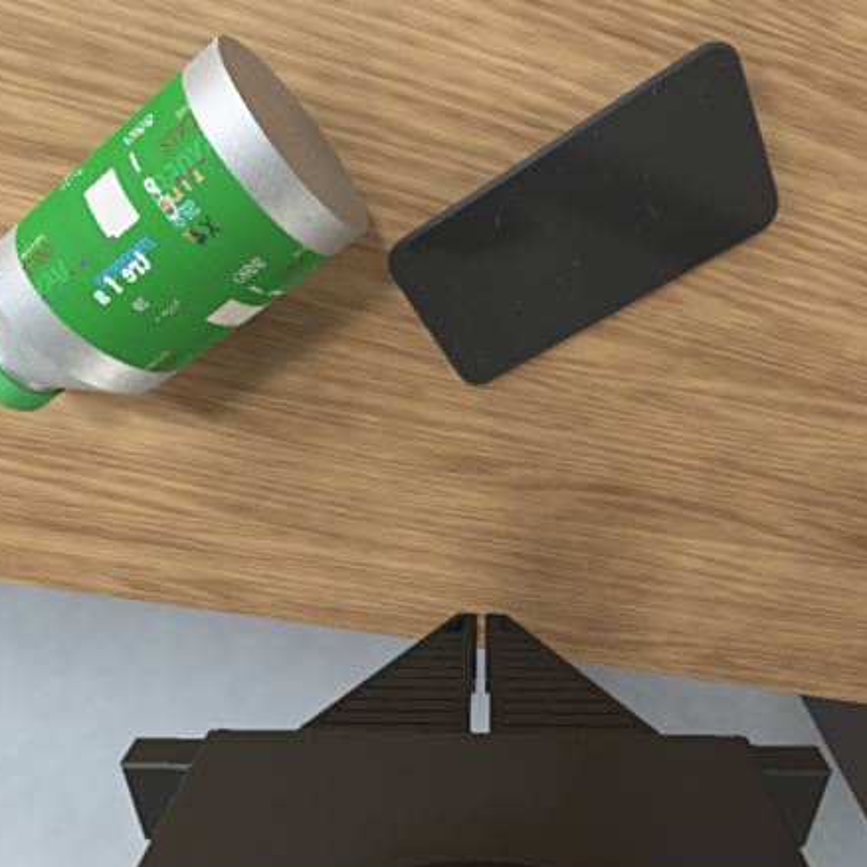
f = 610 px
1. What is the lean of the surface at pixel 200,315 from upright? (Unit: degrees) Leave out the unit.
49
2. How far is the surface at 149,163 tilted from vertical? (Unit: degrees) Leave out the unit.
56
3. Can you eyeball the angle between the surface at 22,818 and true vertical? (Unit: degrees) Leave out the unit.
0
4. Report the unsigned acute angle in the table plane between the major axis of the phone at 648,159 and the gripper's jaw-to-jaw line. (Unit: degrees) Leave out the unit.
31
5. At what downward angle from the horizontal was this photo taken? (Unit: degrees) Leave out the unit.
60
